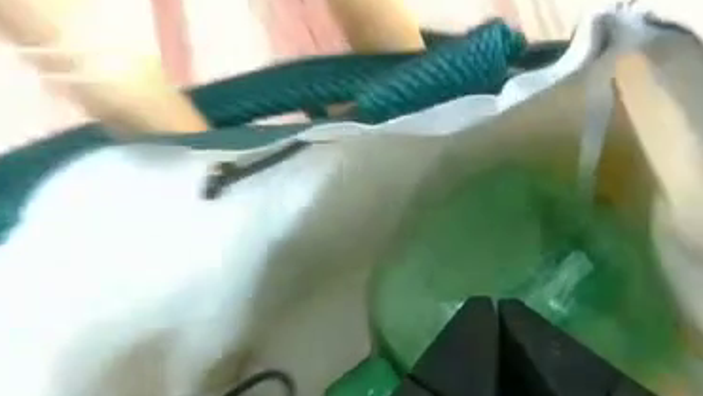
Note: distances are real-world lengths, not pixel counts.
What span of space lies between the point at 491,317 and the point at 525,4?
7.91 inches

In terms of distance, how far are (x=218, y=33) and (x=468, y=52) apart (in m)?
0.207

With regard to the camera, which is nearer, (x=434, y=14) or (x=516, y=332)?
(x=516, y=332)

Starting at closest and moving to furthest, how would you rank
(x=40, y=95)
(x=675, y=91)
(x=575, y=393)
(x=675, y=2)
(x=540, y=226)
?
(x=575, y=393) < (x=675, y=91) < (x=540, y=226) < (x=675, y=2) < (x=40, y=95)

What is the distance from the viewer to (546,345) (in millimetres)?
79

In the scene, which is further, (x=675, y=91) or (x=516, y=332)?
(x=675, y=91)

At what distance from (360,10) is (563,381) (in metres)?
0.234

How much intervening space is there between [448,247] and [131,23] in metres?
0.205

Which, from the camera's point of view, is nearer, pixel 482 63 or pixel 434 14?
pixel 482 63

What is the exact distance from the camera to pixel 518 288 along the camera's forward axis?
166 mm

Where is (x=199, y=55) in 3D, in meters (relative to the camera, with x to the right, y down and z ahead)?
(-0.067, -0.064, 0.293)

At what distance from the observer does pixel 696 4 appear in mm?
237

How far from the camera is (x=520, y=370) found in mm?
79

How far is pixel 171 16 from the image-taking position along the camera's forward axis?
301 millimetres

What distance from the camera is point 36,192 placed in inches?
5.39

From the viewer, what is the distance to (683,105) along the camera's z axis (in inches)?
4.21

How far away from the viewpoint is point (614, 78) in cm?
11.5

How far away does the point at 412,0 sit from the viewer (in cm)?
27.1

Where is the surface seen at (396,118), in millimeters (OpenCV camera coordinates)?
(9, -15, 115)

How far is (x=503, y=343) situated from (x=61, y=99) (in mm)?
278

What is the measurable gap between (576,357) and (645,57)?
0.063 meters

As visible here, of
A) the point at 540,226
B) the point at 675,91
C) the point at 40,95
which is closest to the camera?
the point at 675,91

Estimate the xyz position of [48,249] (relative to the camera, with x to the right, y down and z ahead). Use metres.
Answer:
(-0.064, 0.011, 0.142)
